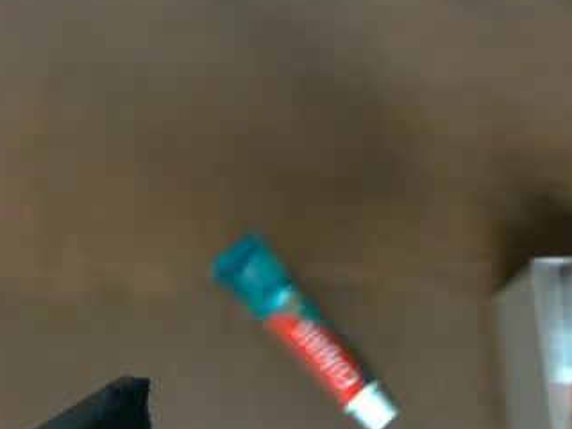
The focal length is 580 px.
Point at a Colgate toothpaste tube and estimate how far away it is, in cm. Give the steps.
Position in the image: (249, 270)
Edges: (229, 250), (393, 417)
Span in pixels = sqrt((393 - 229)^2 + (417 - 250)^2) = 234 px
Actual span: about 14.5 cm
Depth = focal length * actual span / span in pixels = 580 * 14.5 / 234 = 35.9 cm
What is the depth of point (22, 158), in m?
0.390
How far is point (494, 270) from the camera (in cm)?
39.1
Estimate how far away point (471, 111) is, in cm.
43.5
